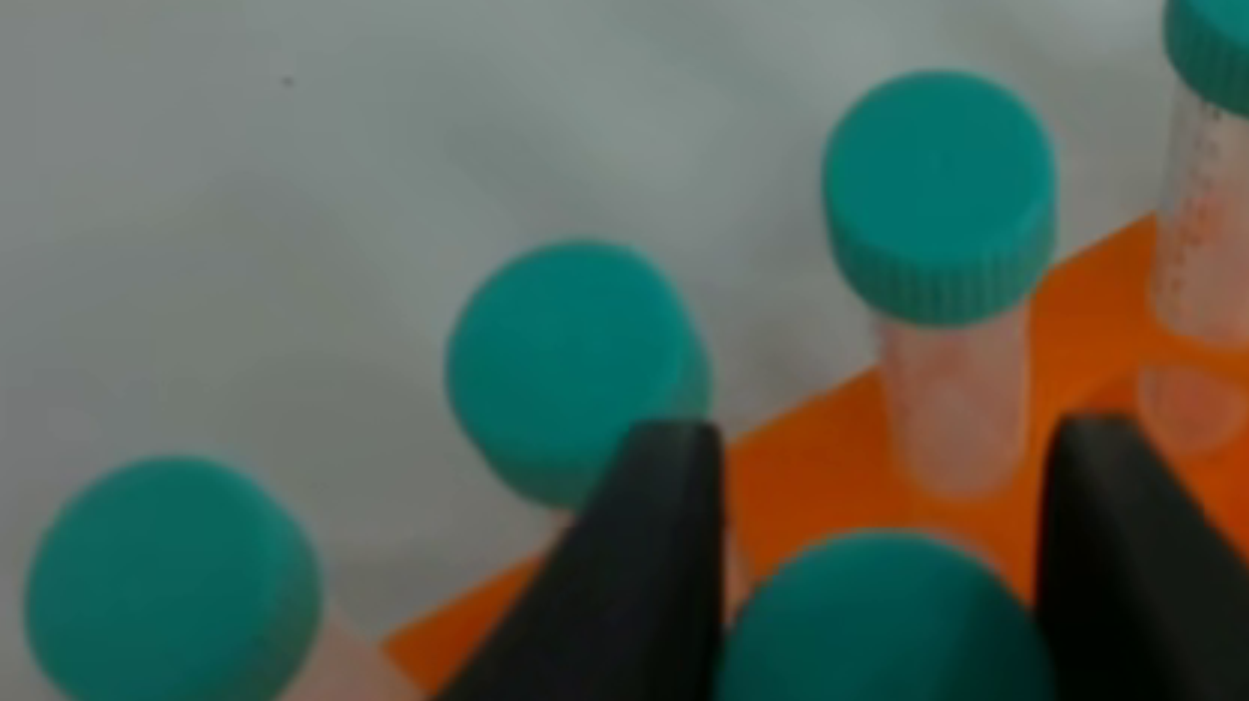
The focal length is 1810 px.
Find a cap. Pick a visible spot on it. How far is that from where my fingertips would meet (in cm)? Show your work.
Where the fingertips would meet: pixel (886, 548), depth ≈ 12.4 cm
Cap: pixel (172, 606), depth ≈ 14.1 cm
Ahead = object depth − fingertip depth = 14.1 − 12.4 = 1.7 cm
Right of the fingertips ≈ -5.4 cm
Down from the fingertips ≈ 0.8 cm
Distance = √(ahead² + right² + down²) = √(1.7² + (-5.4)² + 0.8²) = 5.7 cm
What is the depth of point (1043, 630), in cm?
10.1
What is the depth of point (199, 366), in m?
0.287
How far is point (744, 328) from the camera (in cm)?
28.4
